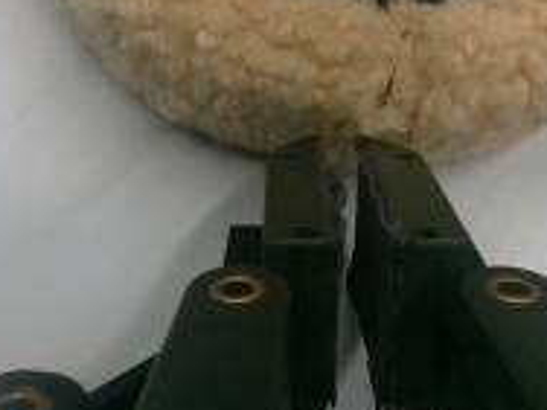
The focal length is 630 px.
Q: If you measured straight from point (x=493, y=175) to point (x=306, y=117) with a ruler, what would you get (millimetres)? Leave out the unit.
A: 48
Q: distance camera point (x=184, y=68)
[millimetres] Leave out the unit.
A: 102
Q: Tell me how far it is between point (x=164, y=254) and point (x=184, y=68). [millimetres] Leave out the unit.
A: 32
